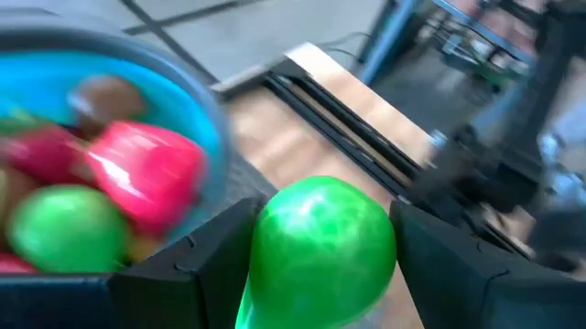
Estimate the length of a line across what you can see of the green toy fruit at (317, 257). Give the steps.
True span ≈ 4.4 cm
Edges: (253, 245), (392, 271)
Span in pixels = √((392 − 253)² + (271 − 245)²) = 141 px
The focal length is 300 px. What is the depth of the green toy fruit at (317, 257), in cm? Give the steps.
Depth = focal length × true span / span in pixels = 300 × 4.4 / 141 = 9.4 cm
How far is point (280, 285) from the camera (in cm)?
8.7
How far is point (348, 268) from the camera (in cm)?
8.5
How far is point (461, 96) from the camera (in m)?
2.066
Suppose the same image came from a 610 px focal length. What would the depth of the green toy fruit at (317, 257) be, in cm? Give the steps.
Depth = focal length × true span / span in pixels = 610 × 4.4 / 141 = 19.0 cm
